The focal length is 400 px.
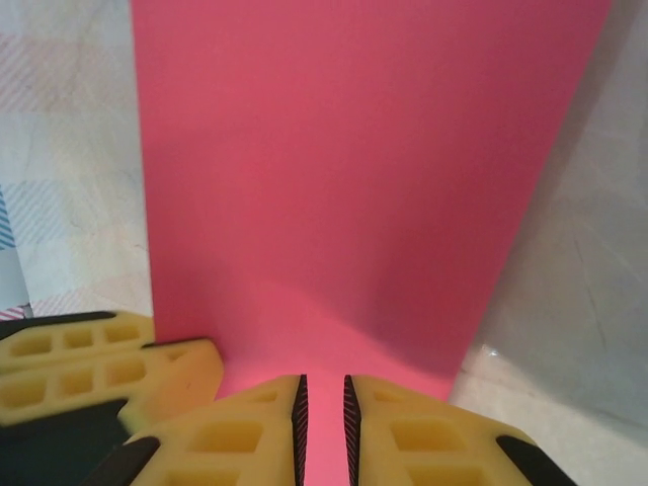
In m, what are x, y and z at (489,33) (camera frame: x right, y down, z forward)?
(0.034, -0.042, 0.078)

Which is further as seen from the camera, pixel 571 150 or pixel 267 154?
pixel 267 154

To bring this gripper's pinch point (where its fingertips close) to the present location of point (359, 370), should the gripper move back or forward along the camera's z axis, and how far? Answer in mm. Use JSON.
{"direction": "forward", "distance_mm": 29}

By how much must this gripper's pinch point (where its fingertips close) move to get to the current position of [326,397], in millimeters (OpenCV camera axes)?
(1, 16, 39)

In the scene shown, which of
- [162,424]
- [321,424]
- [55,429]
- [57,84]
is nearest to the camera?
[162,424]

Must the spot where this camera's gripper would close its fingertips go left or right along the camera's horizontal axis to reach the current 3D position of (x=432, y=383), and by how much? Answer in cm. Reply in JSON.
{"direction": "right", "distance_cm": 3.0}

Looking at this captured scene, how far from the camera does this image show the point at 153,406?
0.103 meters

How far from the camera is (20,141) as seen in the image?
348 millimetres

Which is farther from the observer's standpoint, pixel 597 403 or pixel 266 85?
pixel 266 85

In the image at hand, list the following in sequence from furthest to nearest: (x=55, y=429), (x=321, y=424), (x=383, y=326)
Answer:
(x=321, y=424)
(x=383, y=326)
(x=55, y=429)

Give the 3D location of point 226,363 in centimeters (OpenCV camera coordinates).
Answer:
(-3.3, 4.2, 13.9)

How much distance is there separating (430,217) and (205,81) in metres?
0.081

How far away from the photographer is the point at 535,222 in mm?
84

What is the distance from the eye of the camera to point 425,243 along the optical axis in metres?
0.100

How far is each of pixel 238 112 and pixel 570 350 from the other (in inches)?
4.24

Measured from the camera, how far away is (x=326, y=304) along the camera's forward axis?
4.77 inches

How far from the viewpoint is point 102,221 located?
258 mm

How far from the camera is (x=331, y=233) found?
115 millimetres

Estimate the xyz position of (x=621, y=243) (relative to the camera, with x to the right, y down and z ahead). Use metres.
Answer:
(0.058, 0.000, 0.075)

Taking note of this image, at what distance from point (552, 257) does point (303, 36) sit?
81 mm

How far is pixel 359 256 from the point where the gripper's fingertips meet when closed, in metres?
0.038

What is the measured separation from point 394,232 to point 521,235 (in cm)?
3.0

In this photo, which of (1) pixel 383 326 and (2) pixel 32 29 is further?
(2) pixel 32 29

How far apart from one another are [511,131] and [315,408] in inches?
4.11

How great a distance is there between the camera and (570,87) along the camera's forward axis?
0.073m

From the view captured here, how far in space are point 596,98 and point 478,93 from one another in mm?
21

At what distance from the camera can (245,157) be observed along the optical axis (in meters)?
0.125
